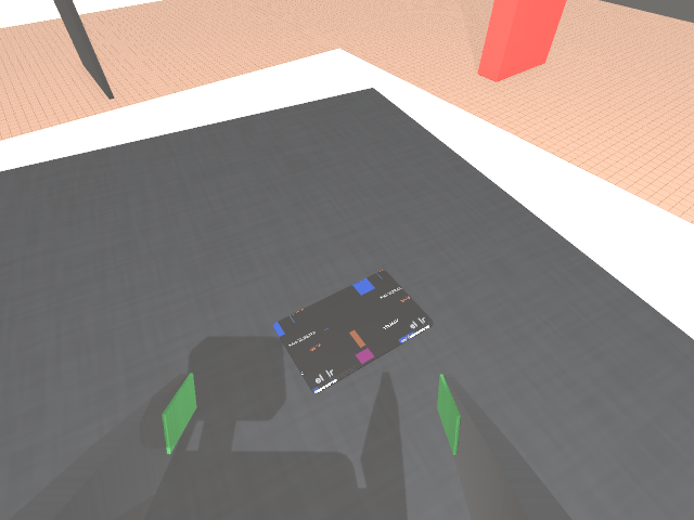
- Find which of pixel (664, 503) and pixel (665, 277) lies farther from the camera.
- pixel (665, 277)
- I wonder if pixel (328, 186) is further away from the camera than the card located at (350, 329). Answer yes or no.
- yes
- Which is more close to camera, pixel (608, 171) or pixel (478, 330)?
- pixel (478, 330)
